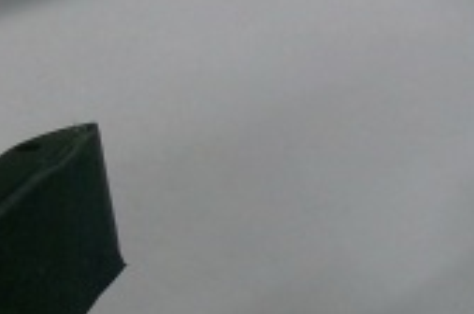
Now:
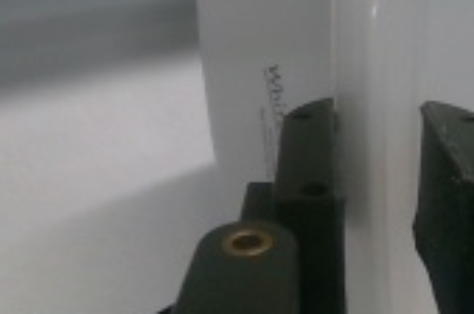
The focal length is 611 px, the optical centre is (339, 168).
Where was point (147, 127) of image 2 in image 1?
out of view
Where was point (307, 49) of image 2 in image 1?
out of view
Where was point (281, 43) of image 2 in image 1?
out of view
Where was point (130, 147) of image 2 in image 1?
out of view
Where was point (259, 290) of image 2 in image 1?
on the gripper
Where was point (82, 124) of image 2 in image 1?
out of view
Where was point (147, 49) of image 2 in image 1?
out of view
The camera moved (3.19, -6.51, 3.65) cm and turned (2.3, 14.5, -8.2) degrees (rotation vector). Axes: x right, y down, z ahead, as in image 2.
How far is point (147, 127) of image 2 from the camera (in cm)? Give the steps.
Same point in image 1: out of view, so can't triangulate
Estimated depth ≈ 18.9 cm
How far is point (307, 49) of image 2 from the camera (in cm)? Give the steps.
Same point in image 1: out of view, so can't triangulate
Estimated depth ≈ 12.0 cm
